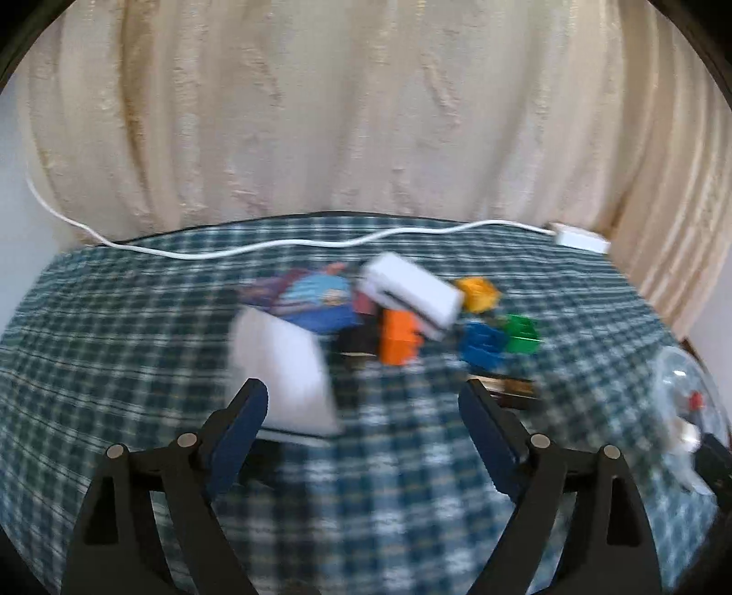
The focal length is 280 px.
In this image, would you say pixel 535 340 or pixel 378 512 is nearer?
pixel 378 512

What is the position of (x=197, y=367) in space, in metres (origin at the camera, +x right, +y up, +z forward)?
(-0.135, -0.051, 0.199)

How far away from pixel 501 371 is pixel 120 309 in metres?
0.404

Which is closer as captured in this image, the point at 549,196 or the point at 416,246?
the point at 416,246

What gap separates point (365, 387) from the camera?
0.202m

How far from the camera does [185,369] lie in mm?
196

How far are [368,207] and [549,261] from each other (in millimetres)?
304

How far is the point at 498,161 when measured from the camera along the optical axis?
35.2 cm

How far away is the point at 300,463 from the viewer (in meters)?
0.154

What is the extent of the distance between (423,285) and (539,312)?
0.159 meters

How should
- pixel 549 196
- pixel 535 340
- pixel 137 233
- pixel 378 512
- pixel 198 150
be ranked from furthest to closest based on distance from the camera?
pixel 549 196 → pixel 137 233 → pixel 198 150 → pixel 535 340 → pixel 378 512

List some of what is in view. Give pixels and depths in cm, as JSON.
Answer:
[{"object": "white block", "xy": [279, 375], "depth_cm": 15.2}, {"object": "yellow brick", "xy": [478, 293], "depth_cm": 26.4}, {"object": "green brick", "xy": [521, 334], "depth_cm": 22.3}, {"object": "blue card pack", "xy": [316, 300], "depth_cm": 21.2}, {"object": "white box", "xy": [412, 290], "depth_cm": 23.3}, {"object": "blue brick", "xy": [483, 341], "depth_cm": 21.9}]

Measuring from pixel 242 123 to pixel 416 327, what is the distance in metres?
0.326

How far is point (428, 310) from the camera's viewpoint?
225 millimetres

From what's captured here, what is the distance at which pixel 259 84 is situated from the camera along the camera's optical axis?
248mm

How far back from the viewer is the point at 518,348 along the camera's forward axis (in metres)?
0.226

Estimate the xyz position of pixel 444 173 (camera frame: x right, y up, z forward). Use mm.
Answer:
(125, 197, 374)

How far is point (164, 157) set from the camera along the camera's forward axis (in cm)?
27.8
